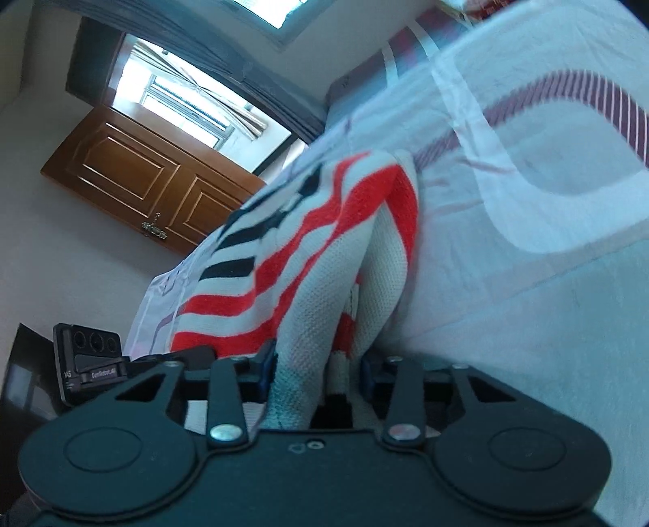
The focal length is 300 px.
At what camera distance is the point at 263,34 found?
4.160 feet

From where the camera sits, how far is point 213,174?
2149mm

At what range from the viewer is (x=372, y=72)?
1.177 m

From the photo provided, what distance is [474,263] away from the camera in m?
0.130

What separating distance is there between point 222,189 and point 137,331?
63.45 inches

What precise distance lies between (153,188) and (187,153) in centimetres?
43.8

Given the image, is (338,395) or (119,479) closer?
(119,479)

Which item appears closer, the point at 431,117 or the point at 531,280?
the point at 531,280

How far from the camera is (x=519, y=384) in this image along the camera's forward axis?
92 millimetres

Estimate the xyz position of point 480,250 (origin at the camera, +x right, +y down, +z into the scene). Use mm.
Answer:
(76, -13, 131)

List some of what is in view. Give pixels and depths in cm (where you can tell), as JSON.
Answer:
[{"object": "sheet", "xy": [527, 283], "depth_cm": 10.5}, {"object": "wooden door", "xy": [134, 178], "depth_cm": 173.4}, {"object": "bright window", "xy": [191, 106]}]

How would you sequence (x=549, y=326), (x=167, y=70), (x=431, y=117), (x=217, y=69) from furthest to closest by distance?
(x=167, y=70) → (x=217, y=69) → (x=431, y=117) → (x=549, y=326)

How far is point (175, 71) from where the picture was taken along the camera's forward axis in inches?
102.44

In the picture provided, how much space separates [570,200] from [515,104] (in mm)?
86

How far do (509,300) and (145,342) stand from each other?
2.720 ft

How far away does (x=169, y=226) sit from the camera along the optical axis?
1.860 metres

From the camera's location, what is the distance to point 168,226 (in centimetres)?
185.6

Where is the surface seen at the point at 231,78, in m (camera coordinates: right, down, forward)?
(-0.515, -1.135, 1.386)
